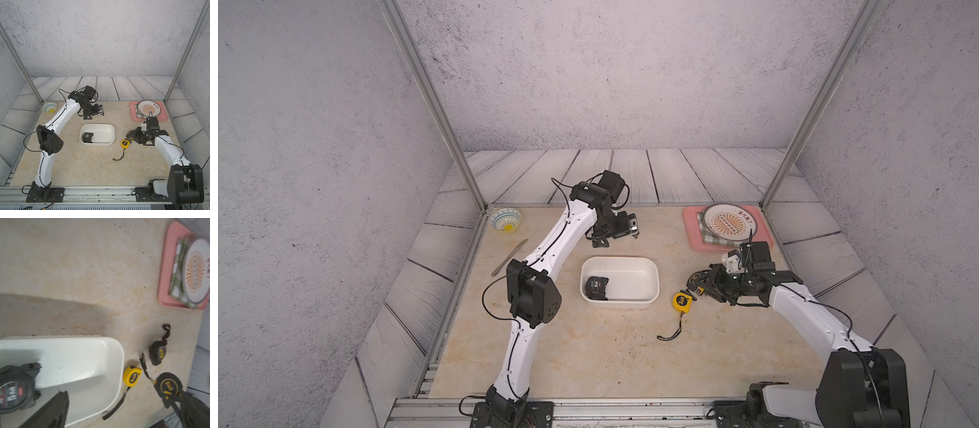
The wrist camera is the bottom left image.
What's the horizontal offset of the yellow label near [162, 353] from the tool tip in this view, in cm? 14.1 centimeters right.
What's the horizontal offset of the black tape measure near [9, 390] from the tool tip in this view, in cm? 17.4 centimeters left.
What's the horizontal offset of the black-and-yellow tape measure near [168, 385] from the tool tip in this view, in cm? 12.1 centimeters right.
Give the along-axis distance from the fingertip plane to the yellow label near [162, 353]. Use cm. 25.1 centimeters.
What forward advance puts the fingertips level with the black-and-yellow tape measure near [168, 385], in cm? 13.9 centimeters.
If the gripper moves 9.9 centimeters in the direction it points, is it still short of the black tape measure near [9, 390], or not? Nope.
